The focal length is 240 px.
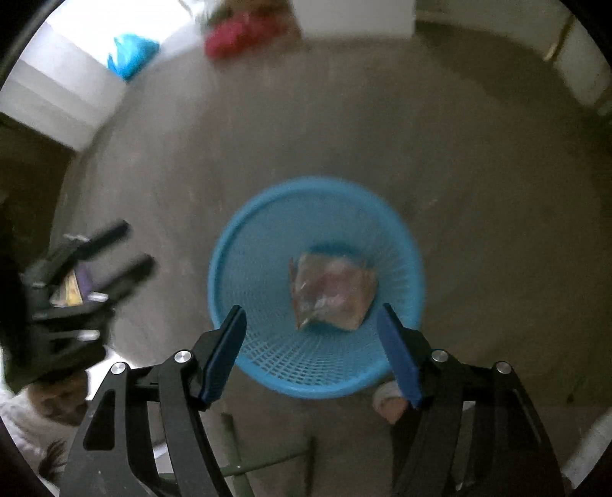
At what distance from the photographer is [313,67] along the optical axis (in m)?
0.48

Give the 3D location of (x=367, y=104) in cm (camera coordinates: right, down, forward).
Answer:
(11.5, -32.9, 43.7)

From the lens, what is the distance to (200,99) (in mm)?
567

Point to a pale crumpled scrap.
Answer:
(388,398)

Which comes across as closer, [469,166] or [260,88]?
[469,166]

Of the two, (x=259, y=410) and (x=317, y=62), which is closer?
(x=259, y=410)

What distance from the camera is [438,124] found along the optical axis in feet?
1.30

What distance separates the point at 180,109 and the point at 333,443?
3.310 feet

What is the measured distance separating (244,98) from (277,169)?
27.4 centimetres

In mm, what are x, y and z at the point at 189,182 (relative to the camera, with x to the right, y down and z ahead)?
(-314, -181, 519)

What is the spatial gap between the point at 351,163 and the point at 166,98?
31.47 inches

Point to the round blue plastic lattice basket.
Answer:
(244, 245)

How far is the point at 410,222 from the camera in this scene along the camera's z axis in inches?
15.40

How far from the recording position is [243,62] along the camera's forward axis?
55.1 cm

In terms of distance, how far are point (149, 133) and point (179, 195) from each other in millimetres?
391

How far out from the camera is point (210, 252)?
1.559ft

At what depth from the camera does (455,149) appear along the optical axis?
383mm

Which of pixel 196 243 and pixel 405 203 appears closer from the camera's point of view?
pixel 405 203

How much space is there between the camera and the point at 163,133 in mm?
589
